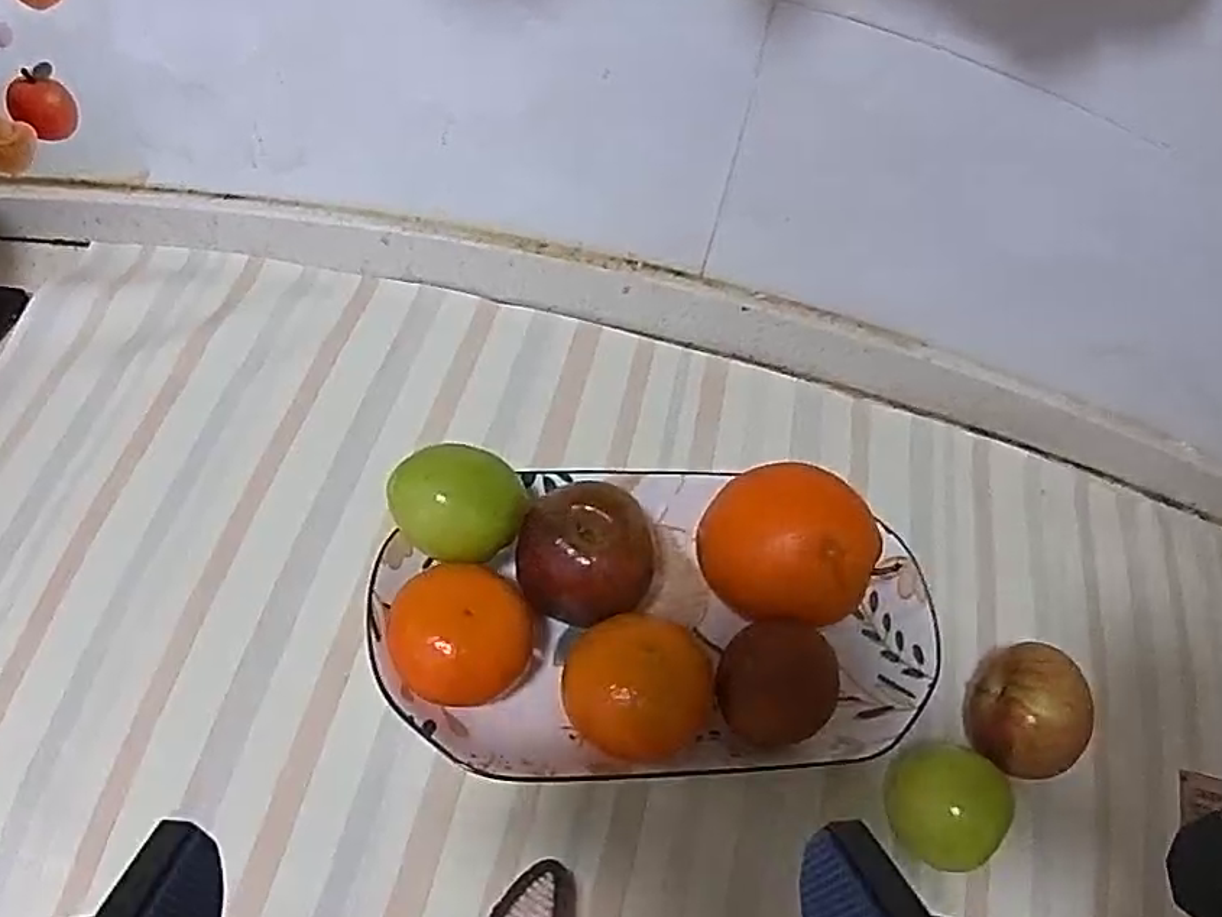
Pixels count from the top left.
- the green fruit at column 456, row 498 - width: 6.0 centimeters
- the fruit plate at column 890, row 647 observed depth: 41.5 centimeters
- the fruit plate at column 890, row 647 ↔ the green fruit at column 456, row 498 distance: 22.7 centimeters
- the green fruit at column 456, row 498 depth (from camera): 38.0 centimeters
